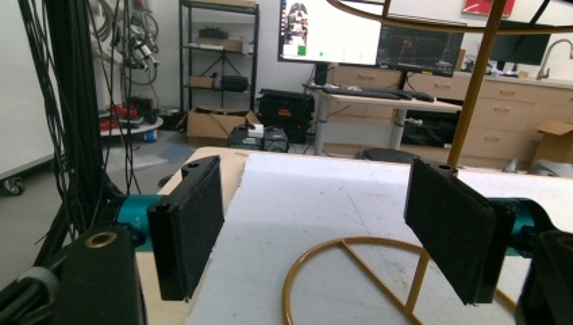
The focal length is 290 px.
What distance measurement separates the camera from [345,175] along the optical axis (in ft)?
1.393

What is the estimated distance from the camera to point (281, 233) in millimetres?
267

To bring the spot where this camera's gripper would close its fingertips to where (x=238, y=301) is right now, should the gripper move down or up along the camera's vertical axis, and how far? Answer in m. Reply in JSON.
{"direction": "down", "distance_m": 0.081}

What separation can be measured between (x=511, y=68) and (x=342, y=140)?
2266 millimetres

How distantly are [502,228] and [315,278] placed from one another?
16.5cm

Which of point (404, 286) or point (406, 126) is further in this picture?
point (406, 126)

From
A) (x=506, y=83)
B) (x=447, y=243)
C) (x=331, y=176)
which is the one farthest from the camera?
(x=506, y=83)

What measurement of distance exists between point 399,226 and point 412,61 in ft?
6.315

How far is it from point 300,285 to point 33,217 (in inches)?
74.10

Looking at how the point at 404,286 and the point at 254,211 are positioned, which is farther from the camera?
the point at 254,211

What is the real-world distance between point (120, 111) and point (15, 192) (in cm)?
105.1

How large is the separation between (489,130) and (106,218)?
3.389 m

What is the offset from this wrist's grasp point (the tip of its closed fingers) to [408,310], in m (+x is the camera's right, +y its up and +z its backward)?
(0.068, -0.086, -0.071)

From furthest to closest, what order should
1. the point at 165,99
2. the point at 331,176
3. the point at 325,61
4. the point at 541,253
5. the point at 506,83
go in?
the point at 165,99 > the point at 506,83 > the point at 325,61 > the point at 331,176 > the point at 541,253

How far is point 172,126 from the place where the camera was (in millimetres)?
3088

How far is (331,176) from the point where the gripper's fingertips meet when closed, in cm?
30.7

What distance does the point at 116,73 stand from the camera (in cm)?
262.8

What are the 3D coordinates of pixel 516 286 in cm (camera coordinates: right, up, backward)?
(17.9, -9.6, -22.6)

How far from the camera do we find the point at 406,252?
0.254 m

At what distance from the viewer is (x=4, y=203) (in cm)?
160.7

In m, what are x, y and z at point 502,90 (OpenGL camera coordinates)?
(1.987, 0.669, -2.685)

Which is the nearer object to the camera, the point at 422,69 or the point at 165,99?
the point at 422,69

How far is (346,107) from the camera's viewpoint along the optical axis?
266.8 cm

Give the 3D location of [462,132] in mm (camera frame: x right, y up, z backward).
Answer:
(92, 16, -152)

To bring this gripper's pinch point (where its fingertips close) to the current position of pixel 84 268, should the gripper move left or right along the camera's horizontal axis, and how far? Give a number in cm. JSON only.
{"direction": "left", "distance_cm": 4.8}

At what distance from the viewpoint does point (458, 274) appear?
0.260 ft

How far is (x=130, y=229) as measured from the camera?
76mm
